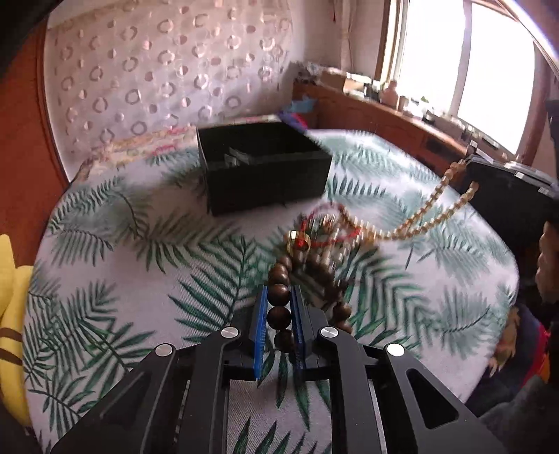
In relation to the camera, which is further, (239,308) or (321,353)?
(239,308)

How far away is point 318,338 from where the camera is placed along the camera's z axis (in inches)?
2.99

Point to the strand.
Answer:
[419, 224]

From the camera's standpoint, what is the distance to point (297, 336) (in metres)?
0.08

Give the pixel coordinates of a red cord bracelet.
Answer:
[332,224]

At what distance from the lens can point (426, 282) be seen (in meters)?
0.17

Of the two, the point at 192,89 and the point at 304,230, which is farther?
the point at 192,89

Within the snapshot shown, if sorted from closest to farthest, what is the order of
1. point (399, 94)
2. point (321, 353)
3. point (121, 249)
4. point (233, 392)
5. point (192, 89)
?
point (321, 353)
point (233, 392)
point (121, 249)
point (399, 94)
point (192, 89)

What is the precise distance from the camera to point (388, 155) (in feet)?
1.24

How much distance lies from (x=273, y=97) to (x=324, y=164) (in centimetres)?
213.9

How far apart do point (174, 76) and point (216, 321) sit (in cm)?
207.1

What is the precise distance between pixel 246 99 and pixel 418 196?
204.9cm

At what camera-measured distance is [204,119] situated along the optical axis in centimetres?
176.1

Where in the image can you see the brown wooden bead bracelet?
(280, 293)

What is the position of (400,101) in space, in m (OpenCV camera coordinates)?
(0.923, -1.038, 1.189)

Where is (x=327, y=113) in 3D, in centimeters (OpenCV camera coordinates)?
(42.7, -110.7, 164.7)

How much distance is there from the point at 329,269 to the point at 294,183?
0.10 meters

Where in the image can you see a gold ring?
(299, 241)

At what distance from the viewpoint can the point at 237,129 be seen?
0.858 feet

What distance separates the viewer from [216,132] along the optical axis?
0.25 metres

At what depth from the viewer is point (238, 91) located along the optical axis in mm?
1686
